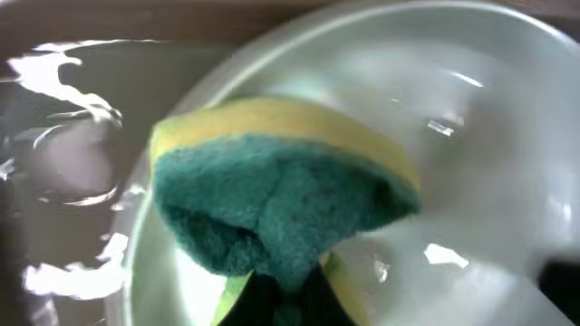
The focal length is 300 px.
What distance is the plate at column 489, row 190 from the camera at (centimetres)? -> approximately 11.3 centimetres
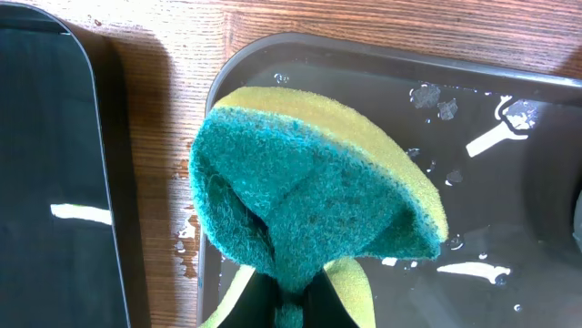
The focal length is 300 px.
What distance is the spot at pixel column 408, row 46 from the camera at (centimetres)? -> approximately 16.8 centimetres
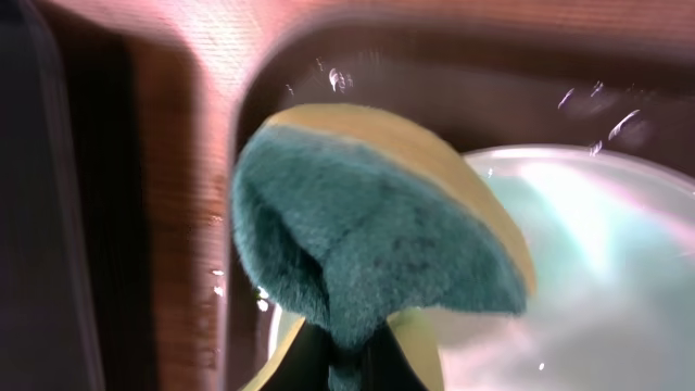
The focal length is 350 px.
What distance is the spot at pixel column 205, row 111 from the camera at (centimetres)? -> approximately 14.4 centimetres
